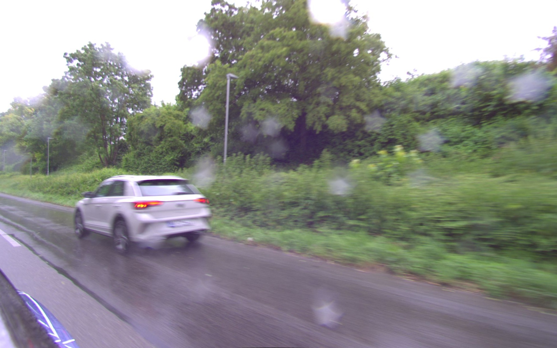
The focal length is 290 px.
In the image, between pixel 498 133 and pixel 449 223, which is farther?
pixel 498 133

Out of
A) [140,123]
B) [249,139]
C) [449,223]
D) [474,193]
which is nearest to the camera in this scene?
[449,223]

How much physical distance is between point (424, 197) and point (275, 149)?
1290 cm

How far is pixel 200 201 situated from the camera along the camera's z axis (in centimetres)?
480

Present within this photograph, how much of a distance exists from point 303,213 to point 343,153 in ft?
28.1

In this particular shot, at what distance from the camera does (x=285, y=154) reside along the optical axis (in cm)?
1772

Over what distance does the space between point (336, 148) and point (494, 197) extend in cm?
1040

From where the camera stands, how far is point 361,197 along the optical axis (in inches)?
242

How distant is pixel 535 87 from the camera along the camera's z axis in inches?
423

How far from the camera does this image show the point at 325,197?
6.56 meters

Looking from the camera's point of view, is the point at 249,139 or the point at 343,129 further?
the point at 249,139

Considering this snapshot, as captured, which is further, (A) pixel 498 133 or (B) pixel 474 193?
(A) pixel 498 133

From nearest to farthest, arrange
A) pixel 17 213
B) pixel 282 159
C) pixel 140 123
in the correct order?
pixel 17 213 < pixel 282 159 < pixel 140 123

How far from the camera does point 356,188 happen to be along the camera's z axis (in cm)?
611

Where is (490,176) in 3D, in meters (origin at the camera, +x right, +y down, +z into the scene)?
(4.44, 0.07, 5.94)

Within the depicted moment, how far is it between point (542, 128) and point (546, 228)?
8312 mm

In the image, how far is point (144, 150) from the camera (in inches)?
1030

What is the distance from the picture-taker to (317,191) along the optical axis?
6999mm

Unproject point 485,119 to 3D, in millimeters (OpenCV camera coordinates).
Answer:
(8366, -2086, 11483)

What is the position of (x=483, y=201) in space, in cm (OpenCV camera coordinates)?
(343, 46, 476)

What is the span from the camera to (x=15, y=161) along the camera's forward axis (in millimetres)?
62067

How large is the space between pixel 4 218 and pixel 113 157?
90.2 feet

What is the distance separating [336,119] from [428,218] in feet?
28.0
